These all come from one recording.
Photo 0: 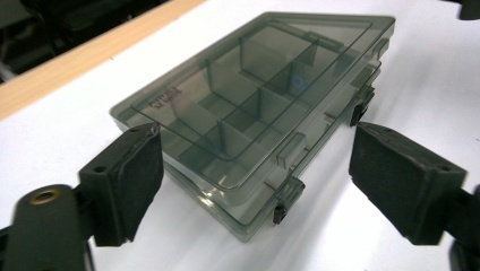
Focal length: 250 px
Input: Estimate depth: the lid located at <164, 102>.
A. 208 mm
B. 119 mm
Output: A
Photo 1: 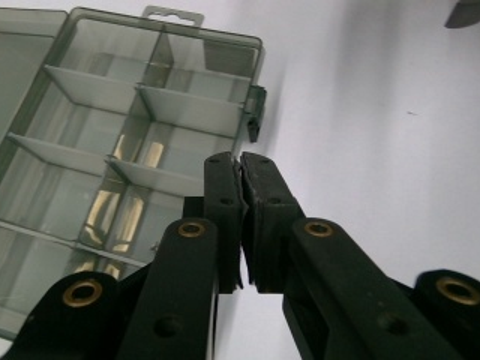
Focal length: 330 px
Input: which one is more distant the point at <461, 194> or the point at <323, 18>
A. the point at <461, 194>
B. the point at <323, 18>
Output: B
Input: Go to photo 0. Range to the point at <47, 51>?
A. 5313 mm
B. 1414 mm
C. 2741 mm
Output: B
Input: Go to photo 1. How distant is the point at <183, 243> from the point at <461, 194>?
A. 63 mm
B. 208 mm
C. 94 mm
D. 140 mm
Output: B
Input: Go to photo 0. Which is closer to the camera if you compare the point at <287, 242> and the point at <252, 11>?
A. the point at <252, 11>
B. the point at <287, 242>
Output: B
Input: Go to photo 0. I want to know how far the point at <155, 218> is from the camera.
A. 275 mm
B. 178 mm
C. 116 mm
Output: B
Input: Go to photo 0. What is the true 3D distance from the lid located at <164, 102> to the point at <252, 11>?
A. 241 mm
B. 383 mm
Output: A
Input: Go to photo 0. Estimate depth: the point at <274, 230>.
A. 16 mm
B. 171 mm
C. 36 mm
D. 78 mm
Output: B
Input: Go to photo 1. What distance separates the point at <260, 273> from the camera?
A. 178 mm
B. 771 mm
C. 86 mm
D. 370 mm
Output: C
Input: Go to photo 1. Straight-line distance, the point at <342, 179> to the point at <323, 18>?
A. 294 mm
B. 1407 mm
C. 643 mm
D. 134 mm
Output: D
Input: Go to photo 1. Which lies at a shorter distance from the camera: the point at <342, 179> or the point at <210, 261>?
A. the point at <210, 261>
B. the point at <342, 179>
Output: A
